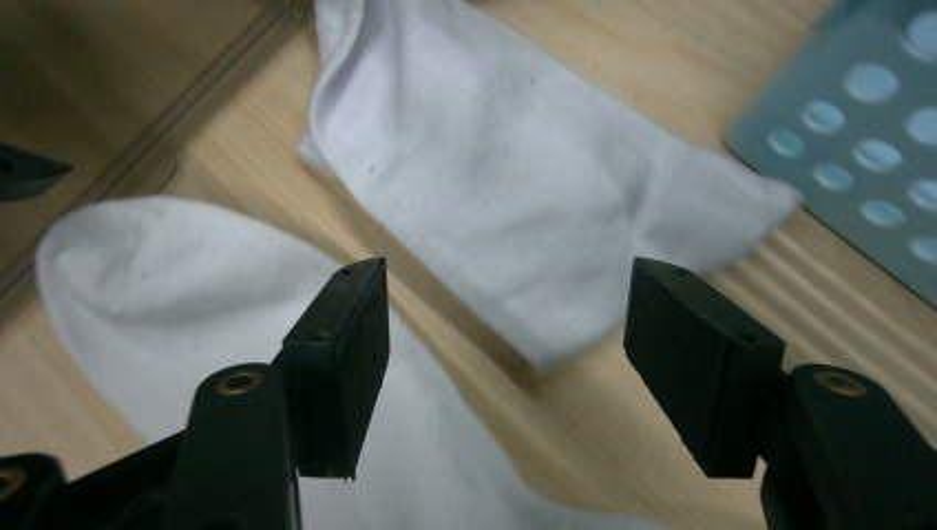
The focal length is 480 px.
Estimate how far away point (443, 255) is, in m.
0.153
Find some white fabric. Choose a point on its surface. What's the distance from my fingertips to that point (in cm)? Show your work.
Where the fingertips would meet: at (505, 292), depth ~ 11.2 cm
White fabric: at (524, 182), depth ~ 15.6 cm
Forward = object depth - fingertip depth = 15.6 - 11.2 = 4.4 cm
Right of the fingertips ~ 1.0 cm
Down from the fingertips ~ -3.3 cm
Straight-line distance = sqrt(forward**2 + right**2 + down**2) = sqrt(4.4**2 + 1.0**2 + (-3.3)**2) = 5.6 cm
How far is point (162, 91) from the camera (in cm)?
17.1
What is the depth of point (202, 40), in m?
0.174
